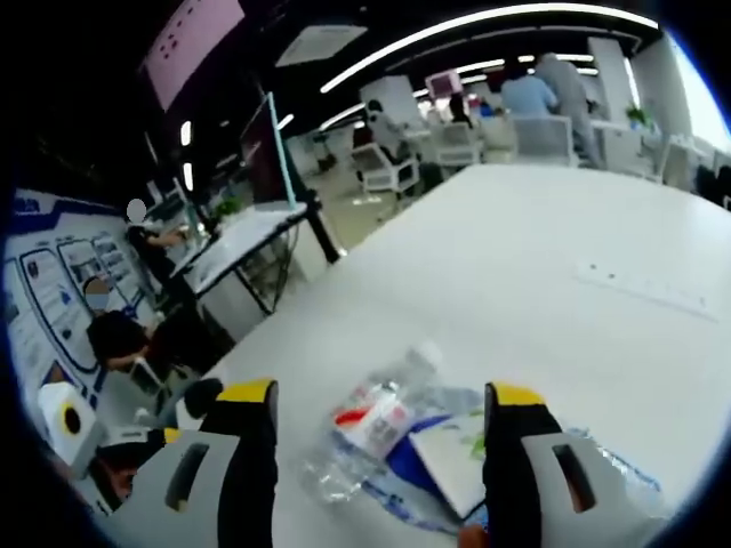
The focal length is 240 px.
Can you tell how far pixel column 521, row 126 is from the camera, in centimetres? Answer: 113.4cm
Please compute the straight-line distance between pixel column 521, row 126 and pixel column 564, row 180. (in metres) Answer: 1.042m
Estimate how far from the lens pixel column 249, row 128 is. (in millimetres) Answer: 461mm
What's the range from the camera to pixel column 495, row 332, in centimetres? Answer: 24.9cm
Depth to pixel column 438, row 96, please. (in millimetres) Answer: 2505mm
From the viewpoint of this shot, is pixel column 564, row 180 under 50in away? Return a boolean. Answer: true
